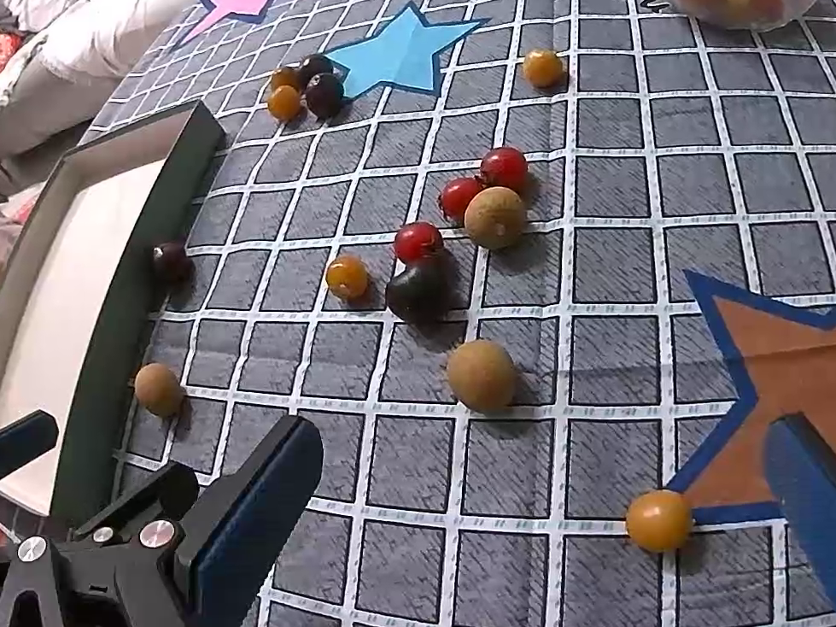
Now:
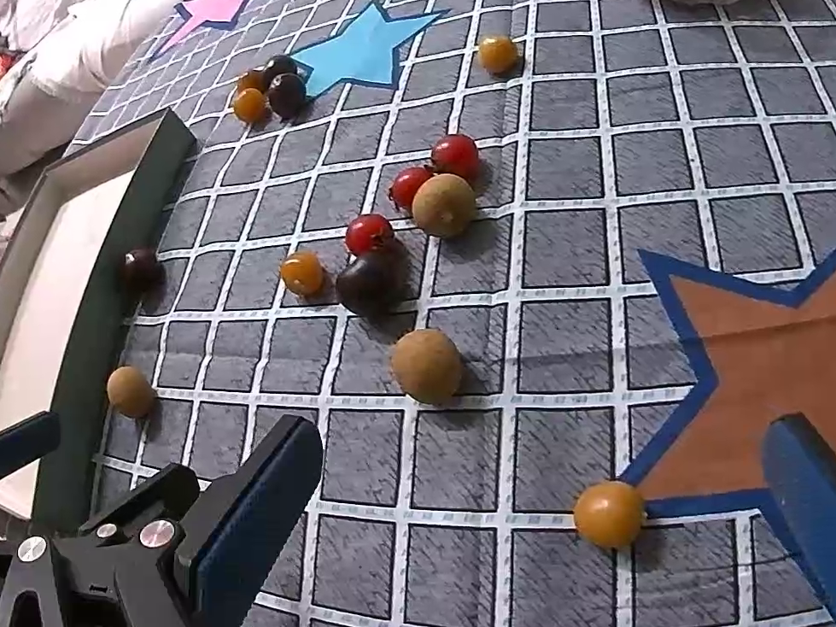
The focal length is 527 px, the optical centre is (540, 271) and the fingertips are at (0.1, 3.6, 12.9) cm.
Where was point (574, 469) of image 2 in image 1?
[624, 478]
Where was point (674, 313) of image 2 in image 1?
[717, 333]
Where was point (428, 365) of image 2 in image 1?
[486, 376]
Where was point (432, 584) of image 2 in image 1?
[482, 588]
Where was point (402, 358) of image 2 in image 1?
[459, 368]
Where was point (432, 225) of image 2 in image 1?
[484, 237]
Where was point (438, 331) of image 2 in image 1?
[492, 342]
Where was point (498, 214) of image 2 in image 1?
[547, 229]
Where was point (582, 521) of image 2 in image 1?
[634, 527]
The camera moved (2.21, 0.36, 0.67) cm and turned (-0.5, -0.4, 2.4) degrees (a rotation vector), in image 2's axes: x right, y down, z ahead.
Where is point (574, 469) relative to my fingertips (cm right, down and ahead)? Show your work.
Same point in image 1: (624, 478)
Lens distortion: small
With the camera's turn undone = (624, 478) rotated by (0.5, 0.4, -2.4) degrees = (636, 469)
Parallax in x = 636 - 574 = 62 px
Pixels from centre = 636 - 540 = 96 px
Depth = (focal length * move right - pixels from centre * move ahead) / parallax = (527 * 2.21 - 96 * 0.67) / 62 = (1164.67 - 64.32) / 62 = 1100.35 / 62 = 17.7 cm
Right of the camera: about 1.2 cm
Down from the camera: about 7.0 cm
Offset = (right, down, depth) - fingertips = (1.2, 7.0, 17.7) - (0.1, 3.6, 12.9) = (1.1, 3.4, 4.8) cm
If I closed now, would that point be between the fingertips? no
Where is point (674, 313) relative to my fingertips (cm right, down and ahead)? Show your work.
Same point in image 1: (717, 333)
Lens distortion: too large to triangulate
Depth: about 19.0 cm
Right of the camera = (x - centre x) * depth / focal length = (674 - 540) * 19.0 / 527 = 4.8 cm
Down from the camera = (y - centre y) * depth / focal length = (313 - 271) * 19.0 / 527 = 1.5 cm
Offset = (right, down, depth) - fingertips = (4.8, 1.5, 19.0) - (0.1, 3.6, 12.9) = (4.7, -2.1, 6.1) cm
If I closed now, would that point be between the fingertips? no
